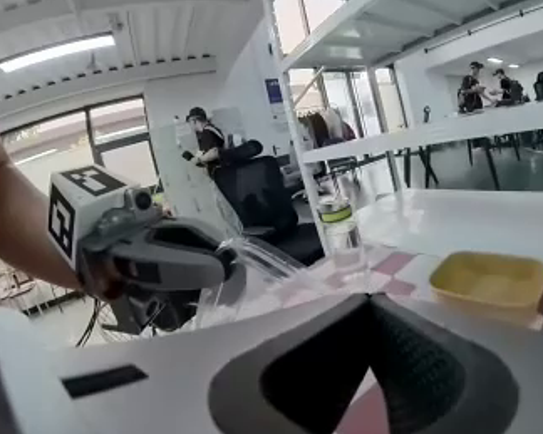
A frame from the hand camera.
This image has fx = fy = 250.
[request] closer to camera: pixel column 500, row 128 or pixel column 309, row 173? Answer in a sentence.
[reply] Between pixel column 500, row 128 and pixel column 309, row 173, the one closer to the camera is pixel column 500, row 128.
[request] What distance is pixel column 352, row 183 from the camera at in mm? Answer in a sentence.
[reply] The camera is separated from pixel column 352, row 183 by 4071 millimeters.
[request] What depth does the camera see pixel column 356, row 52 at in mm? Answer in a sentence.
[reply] Relative to the camera, pixel column 356, row 52 sits at a depth of 941 millimeters.
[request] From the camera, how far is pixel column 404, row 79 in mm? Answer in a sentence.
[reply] From the lens, pixel column 404, row 79 is about 4735 millimeters away.
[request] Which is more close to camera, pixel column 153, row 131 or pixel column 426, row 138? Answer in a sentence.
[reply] Between pixel column 153, row 131 and pixel column 426, row 138, the one that comes first in depth is pixel column 426, row 138.
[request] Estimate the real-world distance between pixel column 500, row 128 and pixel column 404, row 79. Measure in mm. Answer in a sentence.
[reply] The vector from pixel column 500, row 128 to pixel column 404, row 79 has a length of 5932 millimeters.
